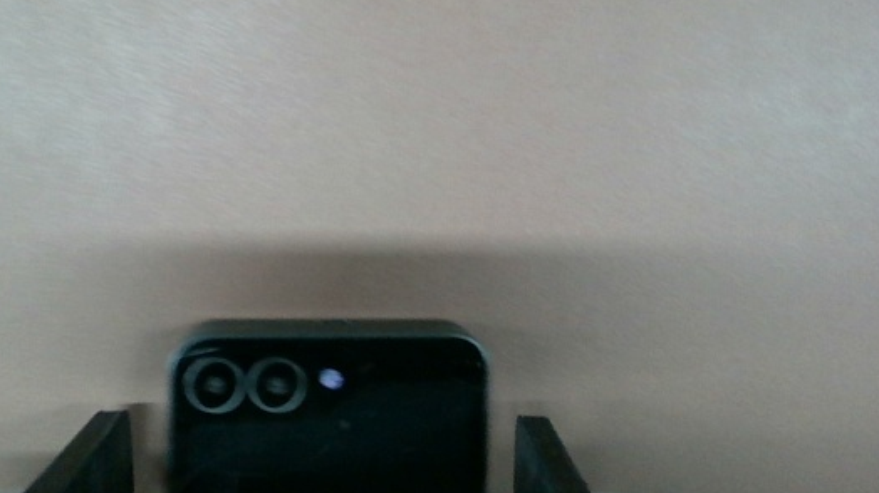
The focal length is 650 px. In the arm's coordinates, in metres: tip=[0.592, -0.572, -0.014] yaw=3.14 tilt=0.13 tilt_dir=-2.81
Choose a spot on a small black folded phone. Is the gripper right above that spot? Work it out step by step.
Small black folded phone: at (327, 461)
Spot straight below the gripper: (325, 429)
Error right in the image ≈ -0.001 m
Error up in the image ≈ 0.004 m
Image right, in the arm's axes = (cos(yaw), sin(yaw)) = (cos(3.14), sin(3.14)) = (-1.000, 0.002)
Image up, in the arm's axes = (-sin(yaw), cos(yaw)) = (-0.002, -1.000)
Move = error right · image right + error up · image up = -0.001 · (-1.000, 0.002) + 0.004 · (-0.002, -1.000) = (0.001, -0.004) m
Target = tip + move = (0.592, -0.572) + (0.001, -0.004) = (0.593, -0.576) m
Distance to move = √(0.001² + (-0.004)²) = 0.004 m
Lined up (within 0.02 m)? 0.004 < 0.02, so yes
